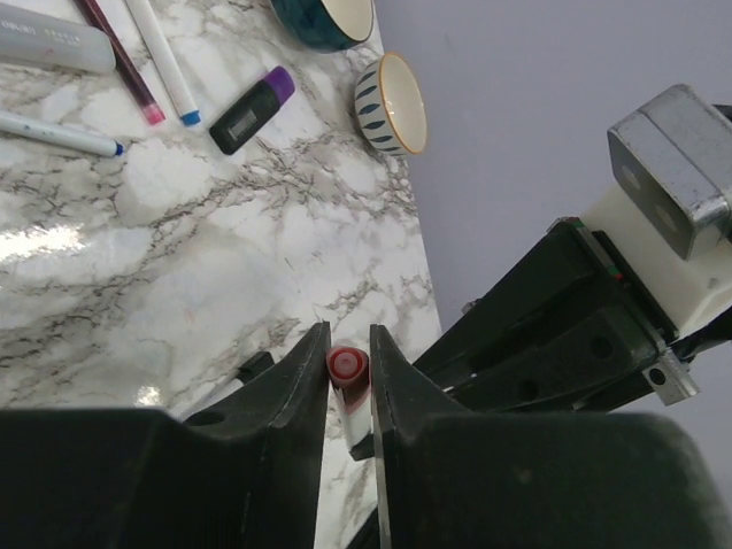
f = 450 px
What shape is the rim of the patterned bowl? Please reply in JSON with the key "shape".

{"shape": "round"}

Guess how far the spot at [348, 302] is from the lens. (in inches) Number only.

17.8

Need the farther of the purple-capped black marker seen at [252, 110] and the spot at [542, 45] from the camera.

spot at [542, 45]

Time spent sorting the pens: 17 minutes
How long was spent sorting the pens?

17 minutes

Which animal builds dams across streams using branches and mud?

The beaver

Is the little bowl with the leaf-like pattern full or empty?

It looks empty.

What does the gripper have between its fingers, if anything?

It has a white pen or marker with a red end between its fingertips.

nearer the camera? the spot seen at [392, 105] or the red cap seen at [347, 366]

red cap

